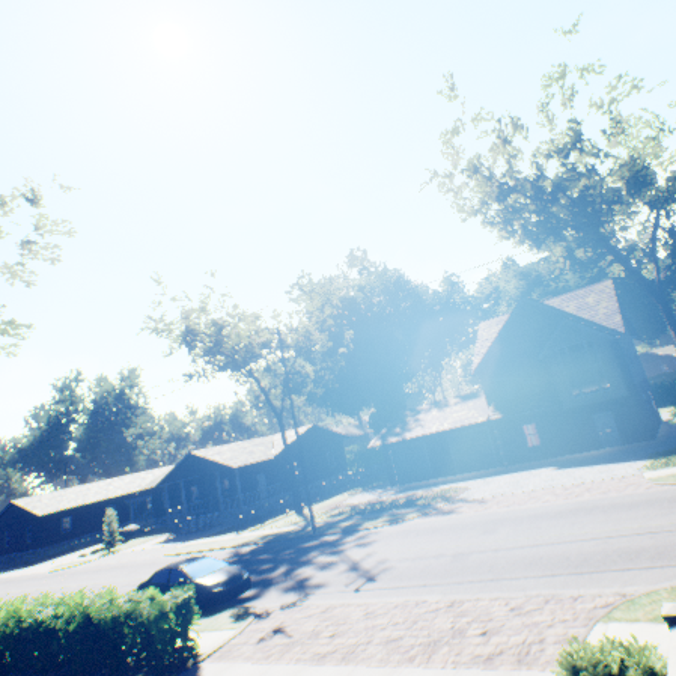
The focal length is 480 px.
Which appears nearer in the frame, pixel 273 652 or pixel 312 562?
pixel 273 652

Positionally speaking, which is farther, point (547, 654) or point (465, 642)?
point (465, 642)

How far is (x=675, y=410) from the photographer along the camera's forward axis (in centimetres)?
2218

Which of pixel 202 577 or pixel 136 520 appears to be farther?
pixel 136 520

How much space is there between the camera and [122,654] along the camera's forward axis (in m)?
14.9

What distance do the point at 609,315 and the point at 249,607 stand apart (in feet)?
91.8

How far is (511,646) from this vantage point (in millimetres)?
9955

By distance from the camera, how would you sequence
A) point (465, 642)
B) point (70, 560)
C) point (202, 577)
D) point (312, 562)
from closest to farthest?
point (465, 642) → point (202, 577) → point (312, 562) → point (70, 560)

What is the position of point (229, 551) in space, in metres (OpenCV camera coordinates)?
(-6.05, 12.30, 30.62)

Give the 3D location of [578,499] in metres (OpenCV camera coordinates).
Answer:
(10.06, 6.64, 19.70)

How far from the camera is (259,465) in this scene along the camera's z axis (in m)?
49.8

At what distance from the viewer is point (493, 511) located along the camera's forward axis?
21.9m

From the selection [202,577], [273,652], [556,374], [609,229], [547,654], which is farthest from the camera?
[556,374]

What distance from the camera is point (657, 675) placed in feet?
23.6

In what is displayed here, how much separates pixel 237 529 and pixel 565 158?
3219 centimetres

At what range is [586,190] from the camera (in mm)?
20963

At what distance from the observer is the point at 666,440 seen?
1083 inches

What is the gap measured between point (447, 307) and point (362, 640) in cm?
6011

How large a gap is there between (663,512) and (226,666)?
13.6m

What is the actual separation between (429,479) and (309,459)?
16422 mm

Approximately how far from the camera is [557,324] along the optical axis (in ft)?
101

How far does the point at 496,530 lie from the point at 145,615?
1192 centimetres

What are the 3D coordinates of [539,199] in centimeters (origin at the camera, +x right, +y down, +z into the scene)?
(967, -660, 2145)
